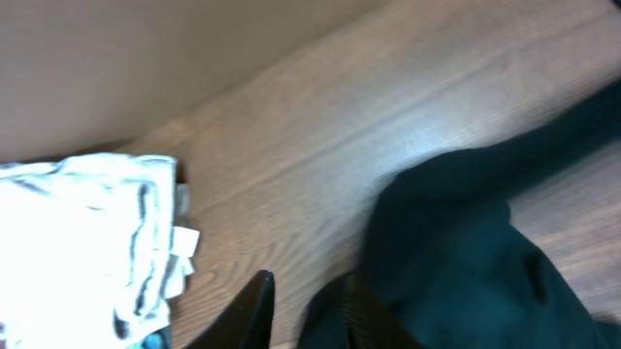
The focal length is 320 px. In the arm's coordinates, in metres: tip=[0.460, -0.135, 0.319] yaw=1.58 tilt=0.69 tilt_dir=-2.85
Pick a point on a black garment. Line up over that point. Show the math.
Black garment: at (471, 286)
Where the gripper would land: (368, 250)
Error right in the picture ~ 0.109 m
Error up in the picture ~ -0.035 m
Picture right, in the arm's axes = (cos(yaw), sin(yaw)) = (cos(1.58), sin(1.58)) = (-0.009, 1.000)
Picture up, in the arm's axes = (-sin(yaw), cos(yaw)) = (-1.000, -0.009)
Move = error right * picture right + error up * picture up = 0.109 * (-0.009, 1.000) + (-0.035) * (-1.000, -0.009) = (0.034, 0.109) m
Goal = tip + move = (0.460, -0.135) + (0.034, 0.109) = (0.494, -0.026) m
Distance to move = sqrt(0.034**2 + 0.109**2) = 0.114 m
Lined up before moving (within 0.02 m)? 0.114 >= 0.02, so no
